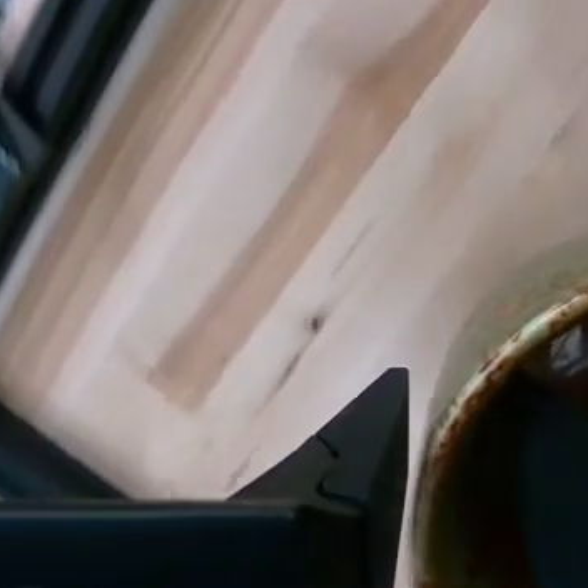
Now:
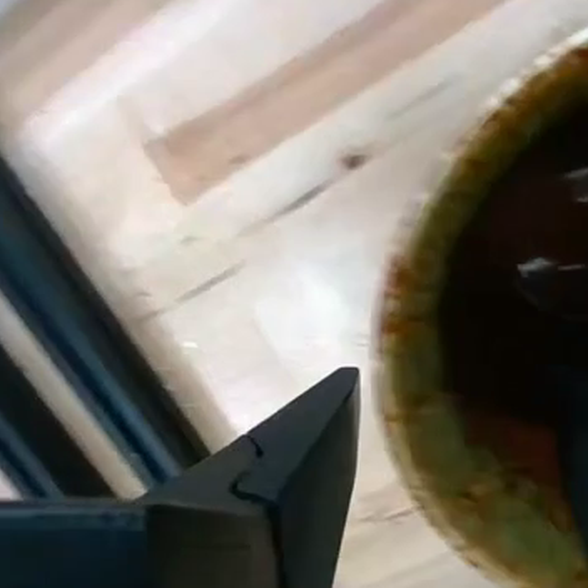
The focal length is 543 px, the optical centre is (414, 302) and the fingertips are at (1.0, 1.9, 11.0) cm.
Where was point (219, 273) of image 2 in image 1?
[240, 464]
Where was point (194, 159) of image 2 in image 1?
[189, 372]
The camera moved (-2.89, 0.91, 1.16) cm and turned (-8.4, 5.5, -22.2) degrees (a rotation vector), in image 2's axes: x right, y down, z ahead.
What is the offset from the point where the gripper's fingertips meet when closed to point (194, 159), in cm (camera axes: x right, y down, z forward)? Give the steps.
Same point in image 1: (189, 372)
Lens distortion: small
Corrected for the turn = (189, 372) rotated by (8.4, -5.5, 22.2) degrees = (130, 190)
Parallax in x = 130 - 194 = -64 px
Pixels from centre = 130 - 414 = -284 px
Depth = (focal length * move right - pixels from centre * move ahead) / parallax = (543 * (-2.89) - (-284) * 1.16) / (-64) = (-1569.27 - (-329.44)) / (-64) = -1239.83 / (-64) = 19.4 cm
Right of the camera = (x - centre x) * depth / focal length = (194 - 414) * 19.4 / 543 = -7.9 cm
Down from the camera = (y - centre y) * depth / focal length = (159 - 302) * 19.4 / 543 = -5.1 cm
Offset = (right, down, depth) - fingertips = (-7.9, -5.1, 19.4) - (1.0, 1.9, 11.0) = (-8.9, -7.0, 8.4) cm
Between the fingers? no
